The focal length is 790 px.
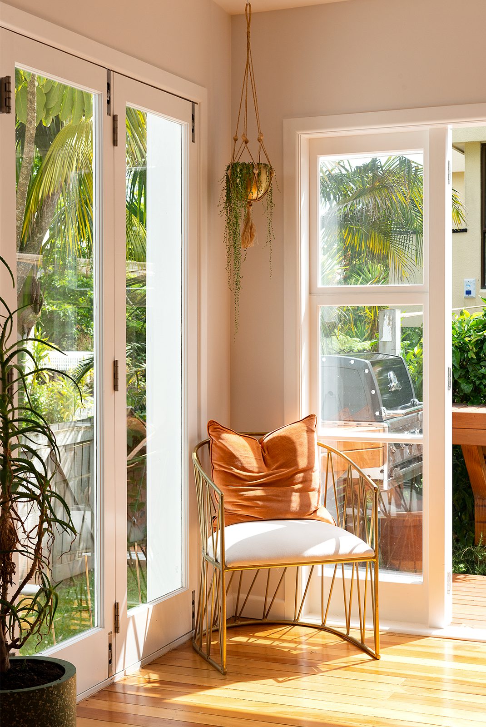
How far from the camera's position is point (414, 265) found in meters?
3.73

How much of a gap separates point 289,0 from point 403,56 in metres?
0.60

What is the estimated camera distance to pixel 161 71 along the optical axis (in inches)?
129

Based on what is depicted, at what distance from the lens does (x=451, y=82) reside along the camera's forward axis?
3.51 m

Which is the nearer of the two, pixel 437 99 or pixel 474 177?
pixel 437 99

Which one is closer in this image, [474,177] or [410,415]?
[410,415]

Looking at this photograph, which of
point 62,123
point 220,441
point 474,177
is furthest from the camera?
point 474,177

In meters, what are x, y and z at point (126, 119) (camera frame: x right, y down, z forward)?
(-0.46, -0.97, 3.12)

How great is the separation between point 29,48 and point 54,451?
1.35 metres

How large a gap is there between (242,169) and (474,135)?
328 centimetres

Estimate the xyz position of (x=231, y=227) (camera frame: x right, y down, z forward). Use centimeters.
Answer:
(-6, -64, 374)

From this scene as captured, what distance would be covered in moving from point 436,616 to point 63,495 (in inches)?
74.5

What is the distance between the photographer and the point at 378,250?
12.4 ft

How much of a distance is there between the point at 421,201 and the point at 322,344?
821 millimetres

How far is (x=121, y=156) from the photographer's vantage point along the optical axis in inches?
121

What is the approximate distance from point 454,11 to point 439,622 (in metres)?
2.77

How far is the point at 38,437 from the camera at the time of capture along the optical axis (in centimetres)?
268

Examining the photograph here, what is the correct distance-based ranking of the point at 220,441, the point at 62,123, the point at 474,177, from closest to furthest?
1. the point at 62,123
2. the point at 220,441
3. the point at 474,177

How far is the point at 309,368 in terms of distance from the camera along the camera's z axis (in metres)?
3.90

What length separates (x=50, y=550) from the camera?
2744 mm

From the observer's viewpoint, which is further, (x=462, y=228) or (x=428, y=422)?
(x=462, y=228)

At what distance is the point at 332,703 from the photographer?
9.46 ft

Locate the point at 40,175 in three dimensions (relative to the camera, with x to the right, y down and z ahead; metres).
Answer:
(-0.69, -0.64, 2.66)
